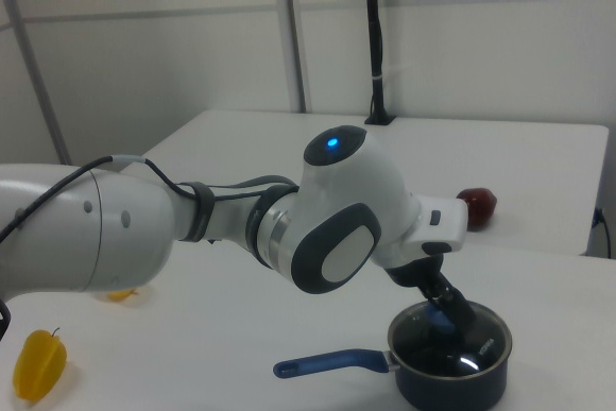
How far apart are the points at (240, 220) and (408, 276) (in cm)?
21.7
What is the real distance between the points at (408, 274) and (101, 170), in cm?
39.7
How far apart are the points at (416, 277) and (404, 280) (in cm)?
1.7
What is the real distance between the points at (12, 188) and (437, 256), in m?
0.49
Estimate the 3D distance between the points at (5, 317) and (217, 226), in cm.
28.2
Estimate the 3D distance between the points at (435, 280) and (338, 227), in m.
0.20
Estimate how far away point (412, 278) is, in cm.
79.0
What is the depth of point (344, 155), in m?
0.65
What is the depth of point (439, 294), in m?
0.81
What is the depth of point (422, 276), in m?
0.79
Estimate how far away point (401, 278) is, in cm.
79.5
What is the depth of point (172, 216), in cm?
58.1
